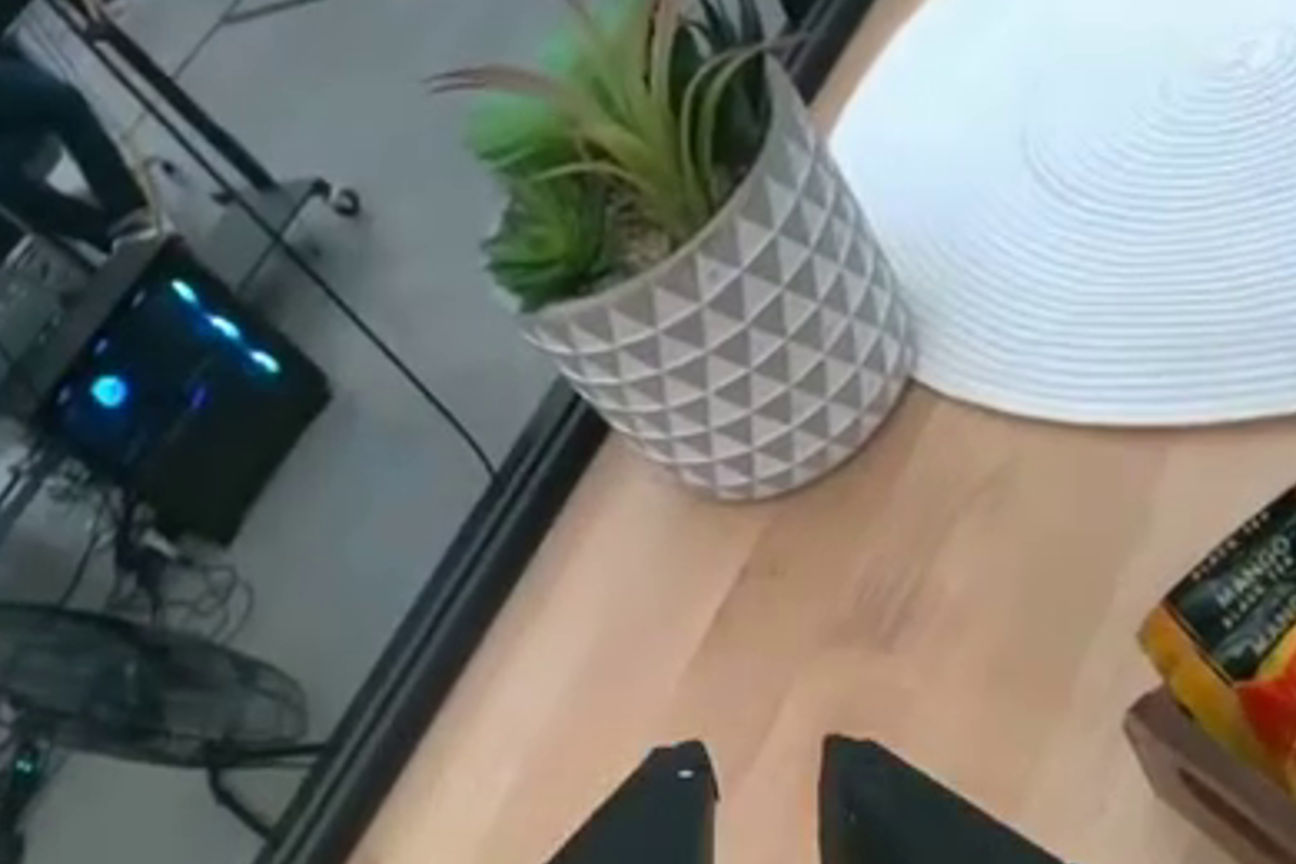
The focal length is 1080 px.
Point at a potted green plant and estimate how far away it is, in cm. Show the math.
Pixel: (686, 257)
Opposite edges: (520, 308), (825, 153)
Span in pixels = √((825 − 520)² + (308 − 153)²) = 342 px
Real span ≈ 11.8 cm
Distance from the camera = focal length × real span ÷ span in pixels = 1080 × 11.8 ÷ 342 = 37.3 cm
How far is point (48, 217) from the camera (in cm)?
273.1
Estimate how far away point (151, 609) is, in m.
2.50
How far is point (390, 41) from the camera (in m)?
3.70
